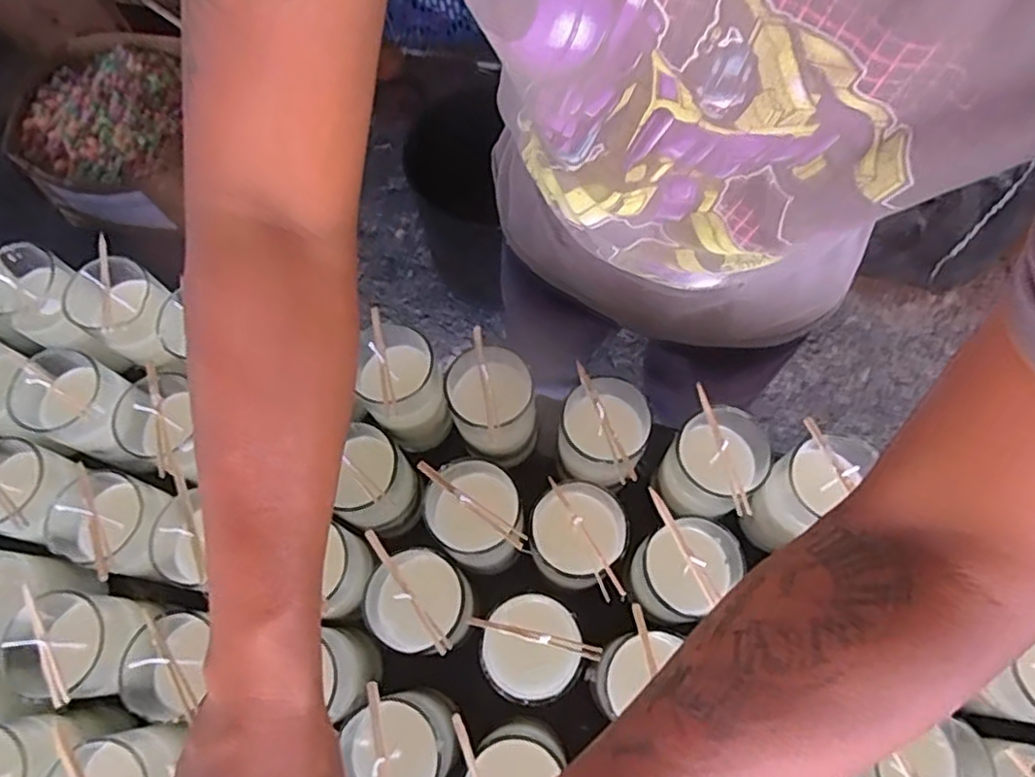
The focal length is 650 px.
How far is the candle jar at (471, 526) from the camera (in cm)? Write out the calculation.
Edges: (473, 459), (473, 572)
Real size ~ 8.5 cm
Apparent size = 572 - 459 = 113 px
Depth = focal length * real size / apparent size = 650 * 8.5 / 113 = 48.9 cm
